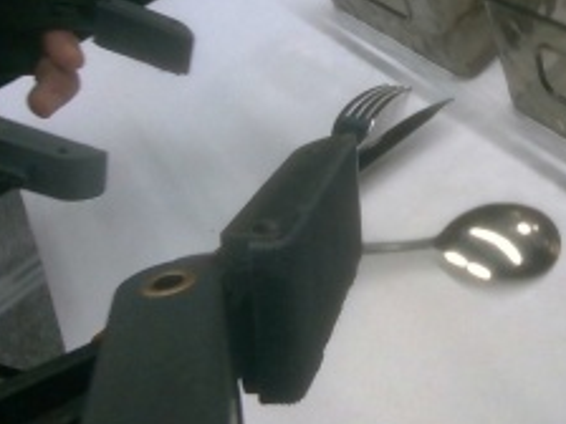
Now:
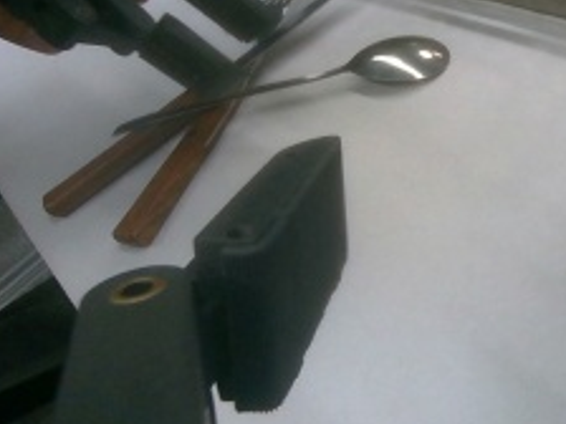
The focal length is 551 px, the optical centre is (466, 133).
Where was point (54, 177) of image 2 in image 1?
[109, 299]
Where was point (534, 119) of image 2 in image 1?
out of view
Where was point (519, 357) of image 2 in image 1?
out of view
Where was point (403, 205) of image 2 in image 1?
out of view
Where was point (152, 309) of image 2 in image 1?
on the gripper
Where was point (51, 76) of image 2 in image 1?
[117, 146]
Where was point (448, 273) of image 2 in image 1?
out of view
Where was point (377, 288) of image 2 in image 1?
out of view
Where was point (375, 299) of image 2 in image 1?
out of view
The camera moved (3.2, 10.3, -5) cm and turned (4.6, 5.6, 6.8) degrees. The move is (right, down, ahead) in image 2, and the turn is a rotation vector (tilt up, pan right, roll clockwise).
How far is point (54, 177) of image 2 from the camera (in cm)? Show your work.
Match in image 1: (109, 299)
Lens distortion: small
Without the rotation = (109, 299) rotated by (-4.6, -5.6, -6.8) degrees = (42, 412)
Shift in y = 412 - 177 = 235 px
Pixels from centre = 412 - 133 = 279 px
Depth = (focal length * move down - pixels from centre * move ahead) / shift = (551 * 10.3 - 279 * (-5)) / 235 = (5675.3 - (-1395)) / 235 = 7070.3 / 235 = 30.1 cm
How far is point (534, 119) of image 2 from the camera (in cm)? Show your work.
Match in image 1: out of view, so can't triangulate
Depth by eye ~ 24.5 cm
